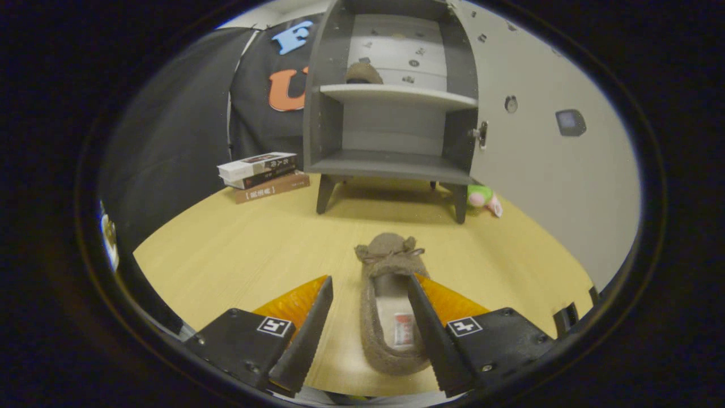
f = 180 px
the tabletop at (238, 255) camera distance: 25.3 cm.
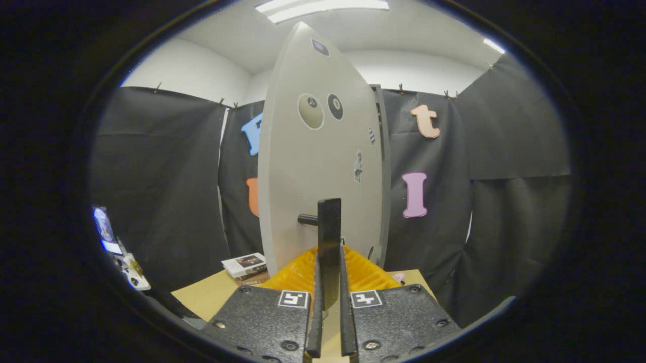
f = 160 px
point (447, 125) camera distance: 74.2 cm.
